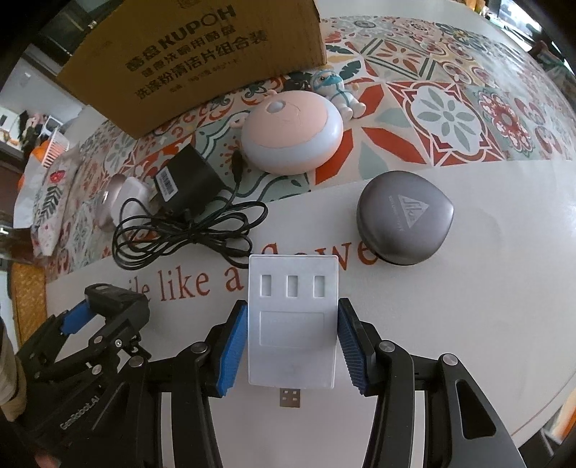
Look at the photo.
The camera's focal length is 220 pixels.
> Measure the point at [346, 406] to the point at [208, 430], straight line. Report lengths in millimetres.
112 millimetres.
> So how far away from us is the point at [366, 427] in this picture? Report lengths in millimetres.
111 millimetres.
> What's the distance from my viewpoint to the point at [208, 430]? Report lengths in millimetres.
40 millimetres.
> distance the point at [275, 229] and the point at [293, 87]
Report lengths in millimetres.
130 millimetres.
> What distance is the point at [346, 406] from the camera at? Report lengths in millimetres.
117 millimetres.
> Straight-line distance, the point at [366, 427] to the point at [349, 61]? Report lengths in millimetres.
319 millimetres.
> How far away does the point at [349, 61] sit from the point where this was shot? Report lengths in millimetres.
161 millimetres.
> What's the distance to the point at [293, 87] from the camera position? Report lengths in millimetres.
158 millimetres.
